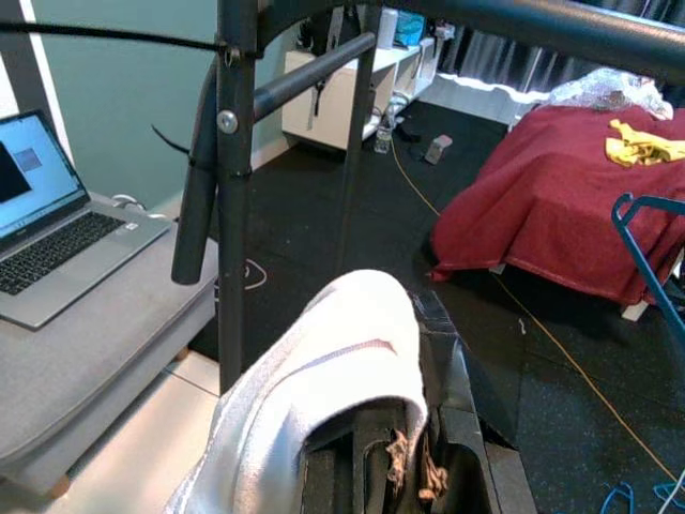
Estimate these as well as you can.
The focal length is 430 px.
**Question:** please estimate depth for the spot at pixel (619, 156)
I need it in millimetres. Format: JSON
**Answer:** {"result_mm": 1300}

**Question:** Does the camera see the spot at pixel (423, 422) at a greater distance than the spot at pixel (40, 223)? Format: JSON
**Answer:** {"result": false}

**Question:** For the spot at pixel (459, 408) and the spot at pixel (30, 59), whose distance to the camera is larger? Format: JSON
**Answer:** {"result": "spot at pixel (30, 59)"}

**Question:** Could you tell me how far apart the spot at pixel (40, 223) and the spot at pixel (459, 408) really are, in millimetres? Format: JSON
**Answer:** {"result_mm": 1023}

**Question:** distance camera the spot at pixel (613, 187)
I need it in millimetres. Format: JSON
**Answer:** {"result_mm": 1236}

